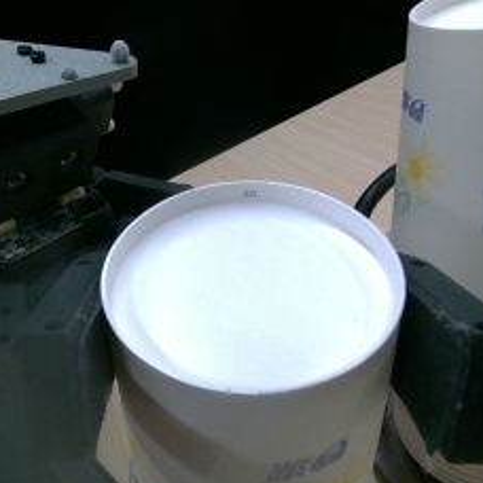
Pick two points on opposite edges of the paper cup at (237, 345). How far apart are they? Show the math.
Physical size: about 4.5 cm
Opposite edges: (115, 345), (392, 345)
Size in pixels = 392 - 115 = 277 px
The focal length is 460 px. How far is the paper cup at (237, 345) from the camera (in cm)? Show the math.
Depth = focal length * physical size / size in pixels = 460 * 4.5 / 277 = 7.5 cm
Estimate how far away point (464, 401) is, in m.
0.072
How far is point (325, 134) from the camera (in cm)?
48.8
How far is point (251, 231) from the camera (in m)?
0.091
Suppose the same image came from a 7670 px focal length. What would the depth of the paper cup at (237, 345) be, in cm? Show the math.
Depth = focal length * physical size / size in pixels = 7670 * 4.5 / 277 = 124.6 cm
